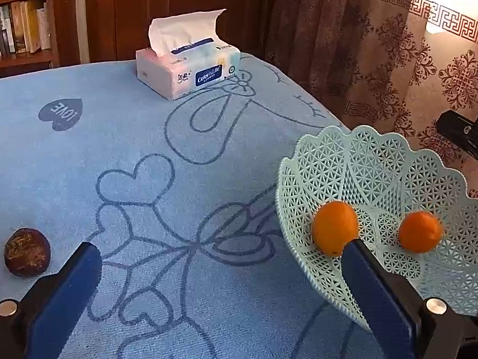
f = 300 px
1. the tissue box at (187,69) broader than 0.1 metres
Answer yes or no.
Yes
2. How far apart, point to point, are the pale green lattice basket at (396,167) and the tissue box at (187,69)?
Around 27.8 centimetres
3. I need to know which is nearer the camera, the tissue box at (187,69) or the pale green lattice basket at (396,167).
The pale green lattice basket
